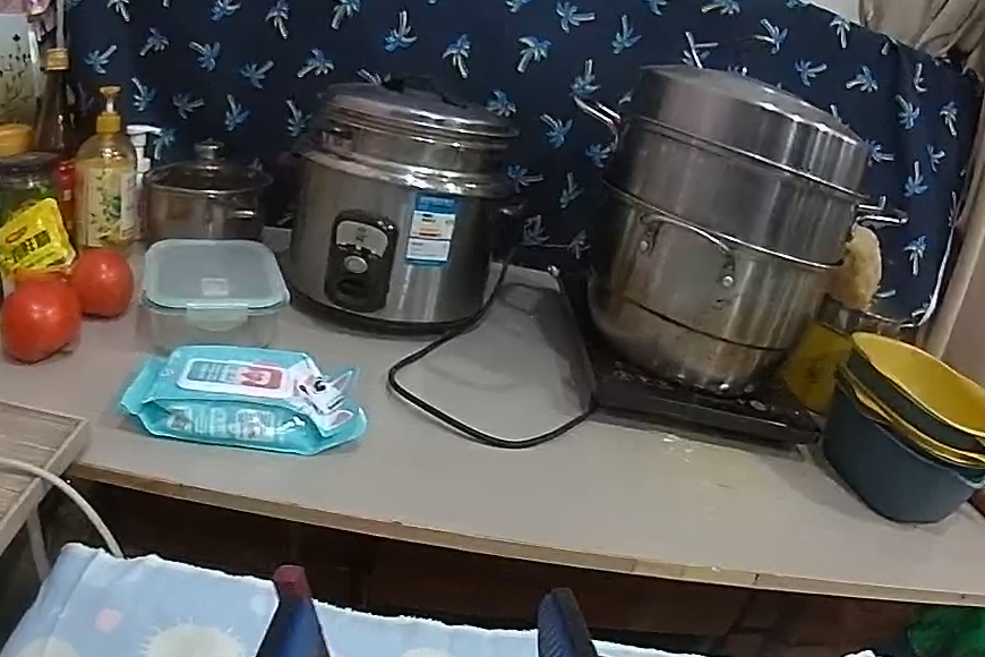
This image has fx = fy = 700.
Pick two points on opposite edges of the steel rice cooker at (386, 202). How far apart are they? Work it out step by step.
Real span ≈ 22.7 cm
Opposite edges: (300, 180), (498, 232)
Apparent span = √((498 - 300)² + (232 - 180)²) = 205 px
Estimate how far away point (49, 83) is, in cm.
74.4
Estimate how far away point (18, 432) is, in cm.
47.0
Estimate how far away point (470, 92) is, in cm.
89.0
